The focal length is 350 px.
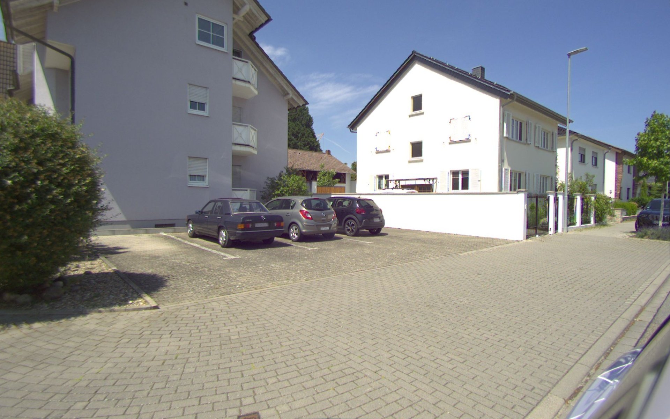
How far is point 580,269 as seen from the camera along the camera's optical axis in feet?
25.2

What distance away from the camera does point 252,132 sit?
16391mm

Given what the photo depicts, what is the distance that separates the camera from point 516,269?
760 centimetres

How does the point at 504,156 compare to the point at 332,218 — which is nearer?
the point at 332,218

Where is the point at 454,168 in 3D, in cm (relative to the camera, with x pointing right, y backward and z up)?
(715, -1988, 206)

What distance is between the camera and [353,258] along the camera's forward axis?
8452 millimetres

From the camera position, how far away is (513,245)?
11.1 m

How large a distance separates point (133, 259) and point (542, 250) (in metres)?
11.0

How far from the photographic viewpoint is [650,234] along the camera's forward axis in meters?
15.0

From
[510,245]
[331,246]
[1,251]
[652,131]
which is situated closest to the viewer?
[1,251]

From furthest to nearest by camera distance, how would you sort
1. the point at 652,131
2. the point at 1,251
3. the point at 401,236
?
1. the point at 652,131
2. the point at 401,236
3. the point at 1,251

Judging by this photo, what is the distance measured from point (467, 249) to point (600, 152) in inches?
1203

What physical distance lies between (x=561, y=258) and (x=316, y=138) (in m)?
67.1

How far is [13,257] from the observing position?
4.10 m

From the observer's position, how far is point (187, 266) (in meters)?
7.19

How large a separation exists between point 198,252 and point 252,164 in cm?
983

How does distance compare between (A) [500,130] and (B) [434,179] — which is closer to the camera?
(A) [500,130]

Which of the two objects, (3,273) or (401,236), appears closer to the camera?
(3,273)

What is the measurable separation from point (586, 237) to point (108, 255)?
16.6m

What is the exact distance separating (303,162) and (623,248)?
27.7m

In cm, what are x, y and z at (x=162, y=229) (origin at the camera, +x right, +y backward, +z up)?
(-631, -1298, -87)

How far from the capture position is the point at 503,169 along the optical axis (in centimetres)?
1825

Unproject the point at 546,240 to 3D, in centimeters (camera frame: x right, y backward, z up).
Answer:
(790, -1265, -121)
